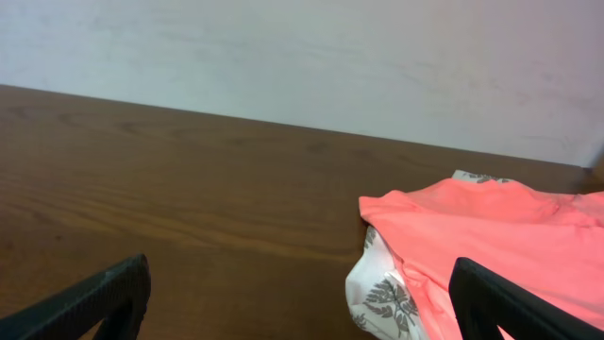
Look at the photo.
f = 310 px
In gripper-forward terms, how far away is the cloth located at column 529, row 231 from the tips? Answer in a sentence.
Along the gripper's pointing direction, the cloth located at column 529, row 231 lies ahead of the fingertips by 20.5 centimeters.
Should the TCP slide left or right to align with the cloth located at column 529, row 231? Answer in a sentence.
Horizontally, the cloth located at column 529, row 231 is offset from the gripper to the right.
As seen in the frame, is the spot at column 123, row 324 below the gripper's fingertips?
Yes.
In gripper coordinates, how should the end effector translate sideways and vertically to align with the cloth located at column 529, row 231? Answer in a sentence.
The sideways and vertical offset from the gripper's axis to the cloth located at column 529, row 231 is 25.3 centimeters right and 13.1 centimeters down.
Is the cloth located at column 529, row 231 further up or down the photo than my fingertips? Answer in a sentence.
In the photo, the cloth located at column 529, row 231 appears further up.
